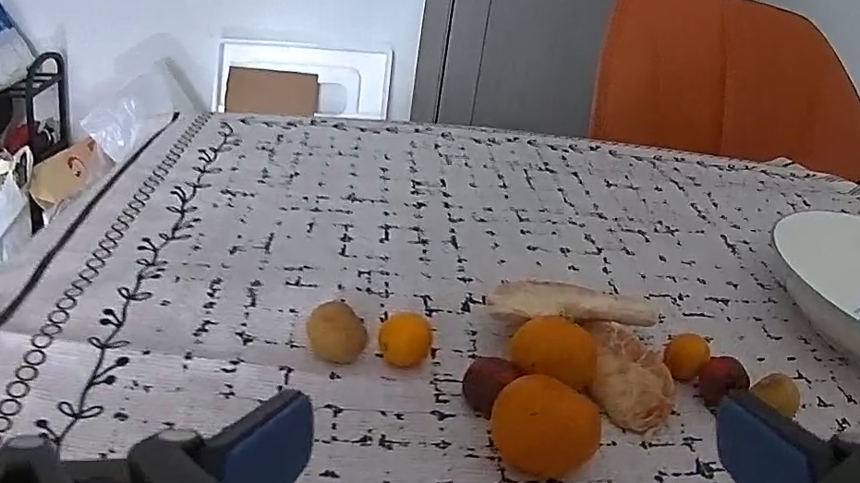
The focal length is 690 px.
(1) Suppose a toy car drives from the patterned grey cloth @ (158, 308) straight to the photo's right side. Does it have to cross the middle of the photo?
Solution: yes
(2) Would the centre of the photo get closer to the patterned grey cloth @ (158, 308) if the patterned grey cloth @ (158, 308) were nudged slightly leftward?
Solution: no
